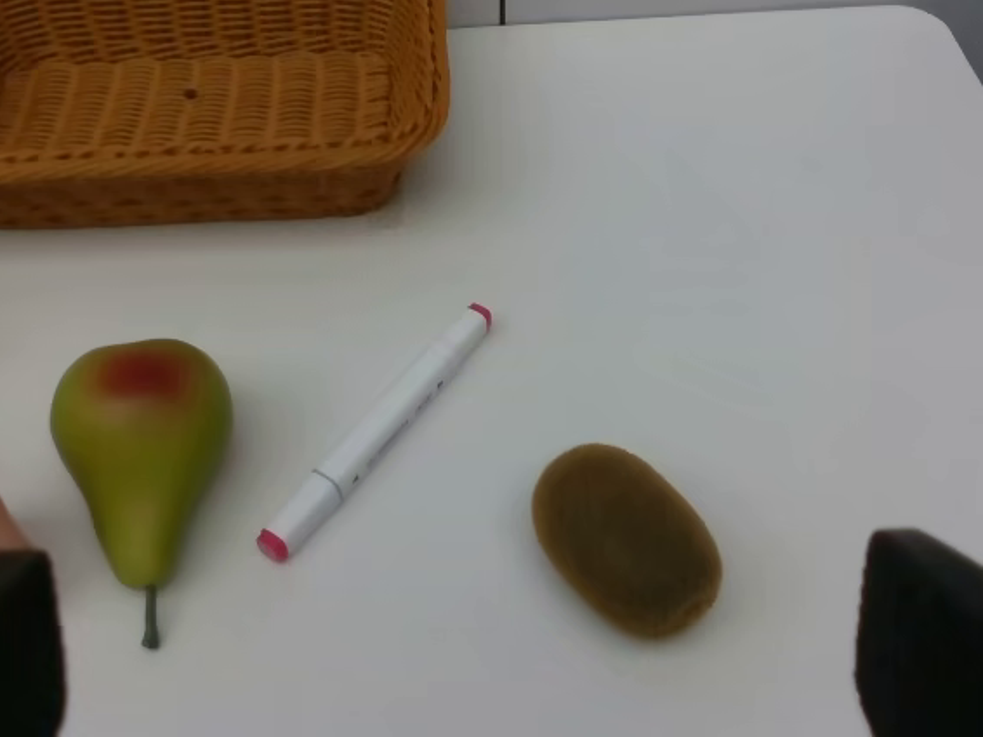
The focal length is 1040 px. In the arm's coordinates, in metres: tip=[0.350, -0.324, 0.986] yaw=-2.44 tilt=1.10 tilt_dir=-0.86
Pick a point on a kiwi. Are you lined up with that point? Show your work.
Kiwi: pixel (627, 537)
Spot straight below the gripper: below the image
Offset right in the image ~ 0.061 m
Offset up in the image ~ 0.131 m
Image right, in the arm's axes = (cos(yaw), sin(yaw)) = (cos(-2.44), sin(-2.44)) = (-0.764, -0.645)
Image up, in the arm's axes = (-sin(yaw), cos(yaw)) = (0.645, -0.764)
Move = offset right * image right + offset up * image up = 0.061 * (-0.764, -0.645) + 0.131 * (0.645, -0.764) = (0.038, -0.139) m
Goal = tip + move = (0.350, -0.324) + (0.038, -0.139) = (0.388, -0.463) m
Distance to move = sqrt(0.038**2 + (-0.139)**2) = 0.144 m
Lined up (within 0.02 m)? 0.144 >= 0.02, so no
